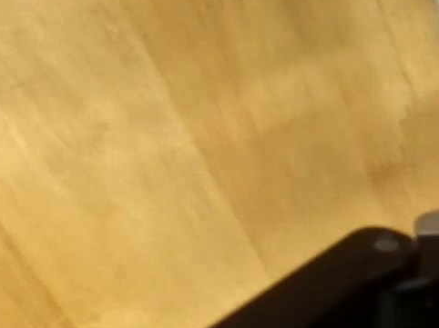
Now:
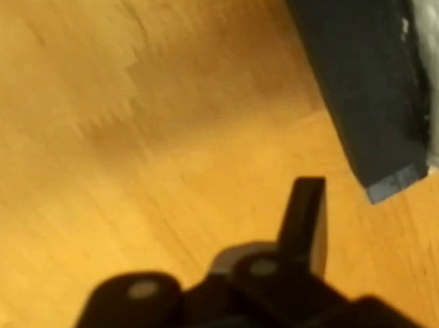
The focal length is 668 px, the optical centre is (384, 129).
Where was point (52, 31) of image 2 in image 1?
[355, 93]
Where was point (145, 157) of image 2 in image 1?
[408, 195]
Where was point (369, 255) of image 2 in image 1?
out of view
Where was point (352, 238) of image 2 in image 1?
out of view
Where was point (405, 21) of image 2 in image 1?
out of view
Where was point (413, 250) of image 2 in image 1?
out of view
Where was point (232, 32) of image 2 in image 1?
out of view
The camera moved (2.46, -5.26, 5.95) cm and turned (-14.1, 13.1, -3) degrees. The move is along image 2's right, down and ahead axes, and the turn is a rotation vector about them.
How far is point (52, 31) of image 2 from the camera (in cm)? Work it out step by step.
In image 1: (355, 93)
Lens distortion: small
Corrected for the turn = (355, 93) rotated by (14.1, -13.1, 3) degrees = (199, -89)
Shift in x = 199 − 52 = 147 px
Pixels from centre = 199 − 384 = -185 px
Depth = (focal length × move right − pixels from centre × move ahead) ÷ shift = (668 × 2.46 − (-185) × 5.95) ÷ 147 = (1643.28 − (-1100.75)) ÷ 147 = 2744.03 ÷ 147 = 18.7 cm
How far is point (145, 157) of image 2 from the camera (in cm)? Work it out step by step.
In image 1: (408, 195)
Lens distortion: small
Corrected for the turn = (408, 195) rotated by (14.1, -13.1, 3) degrees = (253, 26)
Shift in y = 26 − 157 = -131 px
Pixels from centre = 26 − 129 = -103 px
Depth = (focal length × move down − pixels from centre × move ahead) ÷ shift = (668 × (-5.26) − (-103) × 5.95) ÷ (-131) = (-3513.68 − (-612.85)) ÷ (-131) = -2900.83 ÷ (-131) = 22.1 cm
